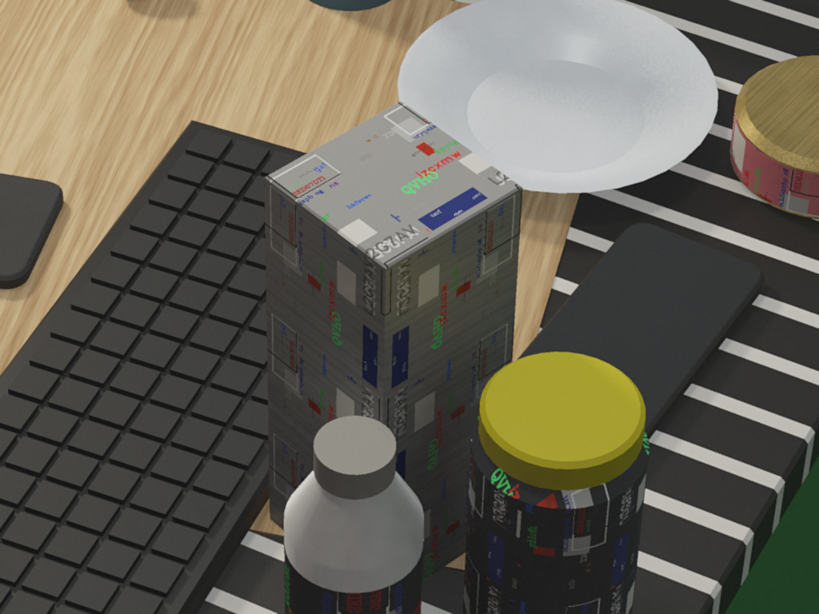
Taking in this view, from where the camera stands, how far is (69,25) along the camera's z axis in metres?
1.489

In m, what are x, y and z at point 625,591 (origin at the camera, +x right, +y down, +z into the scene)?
(0.082, 0.108, 1.162)

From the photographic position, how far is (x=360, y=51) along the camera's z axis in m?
1.478

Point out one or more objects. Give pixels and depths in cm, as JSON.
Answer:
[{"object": "bottle", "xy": [353, 528], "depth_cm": 111.0}, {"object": "box", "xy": [389, 305], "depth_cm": 110.4}]

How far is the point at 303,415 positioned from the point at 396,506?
85 millimetres

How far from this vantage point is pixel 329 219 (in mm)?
1107

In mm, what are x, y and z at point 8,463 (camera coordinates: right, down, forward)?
(-164, 64, 1248)

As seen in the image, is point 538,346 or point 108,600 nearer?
point 108,600

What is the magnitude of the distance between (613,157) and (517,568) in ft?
1.089

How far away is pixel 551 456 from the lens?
1.101m

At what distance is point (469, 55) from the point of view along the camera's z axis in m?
1.461

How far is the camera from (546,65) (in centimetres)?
146.7

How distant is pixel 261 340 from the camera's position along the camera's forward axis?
1.304 meters

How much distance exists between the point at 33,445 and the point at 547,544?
247 millimetres

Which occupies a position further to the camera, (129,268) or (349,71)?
(349,71)

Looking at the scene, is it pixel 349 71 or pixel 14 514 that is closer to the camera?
pixel 14 514

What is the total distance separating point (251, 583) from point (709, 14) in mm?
435

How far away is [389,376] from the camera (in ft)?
3.703
